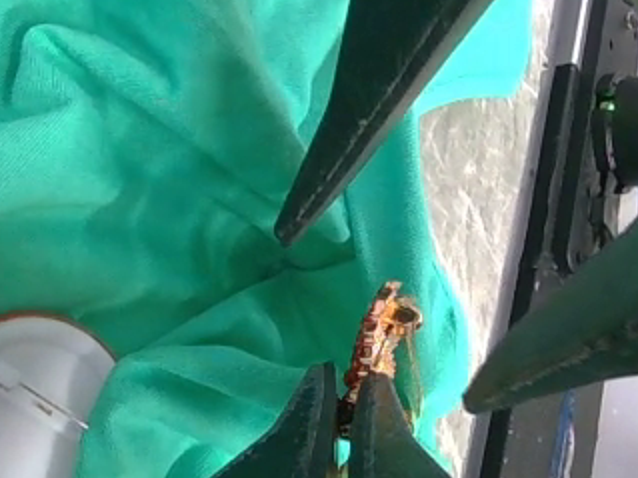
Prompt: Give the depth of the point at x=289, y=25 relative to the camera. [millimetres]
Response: Roughly 229mm.

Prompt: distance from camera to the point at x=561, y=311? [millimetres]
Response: About 149mm.

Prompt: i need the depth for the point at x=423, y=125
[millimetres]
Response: It's about 300mm away.

